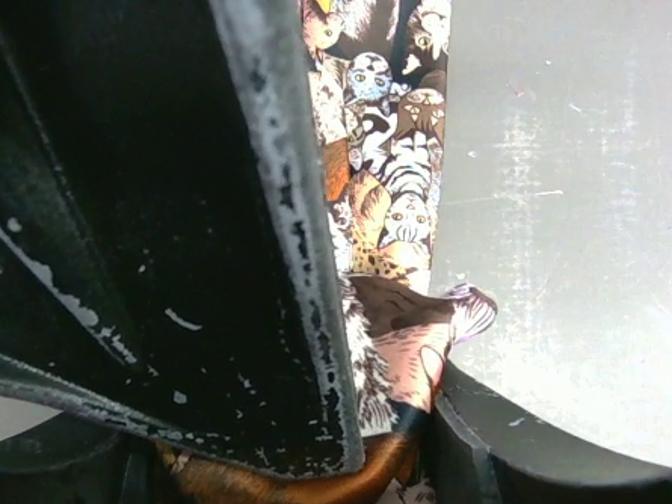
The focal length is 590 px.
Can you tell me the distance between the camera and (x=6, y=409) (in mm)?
144

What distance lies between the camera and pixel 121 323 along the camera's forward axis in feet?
0.197

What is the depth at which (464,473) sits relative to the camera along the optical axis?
0.075 meters

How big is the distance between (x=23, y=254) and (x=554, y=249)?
5.32 inches

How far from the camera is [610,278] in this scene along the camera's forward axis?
158mm

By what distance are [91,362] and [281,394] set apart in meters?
0.022

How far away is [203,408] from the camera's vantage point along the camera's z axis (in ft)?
0.231

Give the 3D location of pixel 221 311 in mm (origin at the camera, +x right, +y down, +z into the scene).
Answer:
(-12, 6, 60)

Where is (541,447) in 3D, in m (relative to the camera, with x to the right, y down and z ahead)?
(0.025, 0.024, 0.074)

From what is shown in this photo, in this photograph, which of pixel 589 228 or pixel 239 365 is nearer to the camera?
pixel 239 365

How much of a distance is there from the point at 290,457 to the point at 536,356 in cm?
9.5

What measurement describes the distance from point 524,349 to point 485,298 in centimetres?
1.7

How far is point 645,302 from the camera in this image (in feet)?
0.519

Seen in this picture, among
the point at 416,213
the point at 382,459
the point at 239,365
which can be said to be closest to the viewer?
the point at 239,365

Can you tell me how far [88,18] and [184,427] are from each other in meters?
0.050

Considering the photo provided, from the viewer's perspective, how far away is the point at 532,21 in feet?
0.531

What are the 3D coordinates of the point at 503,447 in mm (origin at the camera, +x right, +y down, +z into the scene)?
(21, 24, 74)

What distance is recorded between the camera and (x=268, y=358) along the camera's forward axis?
2.58 inches

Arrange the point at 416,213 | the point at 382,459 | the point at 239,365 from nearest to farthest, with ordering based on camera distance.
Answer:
1. the point at 239,365
2. the point at 382,459
3. the point at 416,213

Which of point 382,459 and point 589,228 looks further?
point 589,228

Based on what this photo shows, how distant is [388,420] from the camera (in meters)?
0.098

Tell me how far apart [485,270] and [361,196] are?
3.9 centimetres

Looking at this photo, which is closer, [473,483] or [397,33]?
[473,483]
